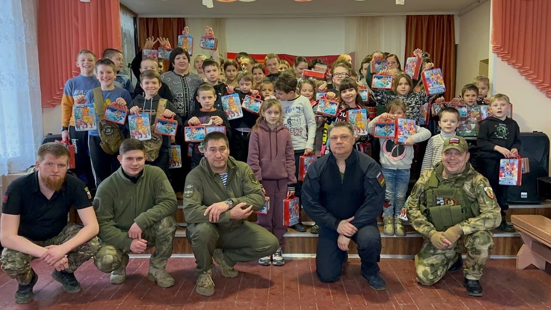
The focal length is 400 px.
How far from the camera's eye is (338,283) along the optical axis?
2.99 m

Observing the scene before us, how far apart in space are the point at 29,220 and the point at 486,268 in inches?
135

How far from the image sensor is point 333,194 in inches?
120

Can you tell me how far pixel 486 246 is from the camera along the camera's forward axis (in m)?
2.79

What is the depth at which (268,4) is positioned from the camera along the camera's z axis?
7500 mm

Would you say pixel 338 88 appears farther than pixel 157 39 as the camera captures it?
No

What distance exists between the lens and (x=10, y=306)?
8.70ft

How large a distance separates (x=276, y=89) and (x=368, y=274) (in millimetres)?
1846

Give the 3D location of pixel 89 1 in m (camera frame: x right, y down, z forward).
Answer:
(-1.98, -1.64, 4.30)

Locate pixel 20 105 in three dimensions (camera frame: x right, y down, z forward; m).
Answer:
(-2.52, -0.49, 3.99)

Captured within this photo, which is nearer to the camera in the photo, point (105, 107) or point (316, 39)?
point (105, 107)

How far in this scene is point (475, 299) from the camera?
2717 millimetres

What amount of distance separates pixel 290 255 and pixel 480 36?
20.5 feet

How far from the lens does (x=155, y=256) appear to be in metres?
2.99

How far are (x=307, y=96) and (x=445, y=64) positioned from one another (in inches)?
227

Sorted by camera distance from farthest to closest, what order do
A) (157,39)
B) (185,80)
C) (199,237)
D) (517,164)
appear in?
1. (157,39)
2. (185,80)
3. (517,164)
4. (199,237)

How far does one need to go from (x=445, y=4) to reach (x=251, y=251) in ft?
22.1

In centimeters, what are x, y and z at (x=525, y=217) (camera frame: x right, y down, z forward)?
(209, 52, 338)

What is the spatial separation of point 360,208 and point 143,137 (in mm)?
1935

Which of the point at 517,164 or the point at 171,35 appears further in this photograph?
the point at 171,35

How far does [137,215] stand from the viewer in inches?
117

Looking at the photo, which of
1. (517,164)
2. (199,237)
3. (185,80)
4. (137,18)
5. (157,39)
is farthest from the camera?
(137,18)

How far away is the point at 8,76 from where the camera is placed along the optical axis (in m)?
3.88
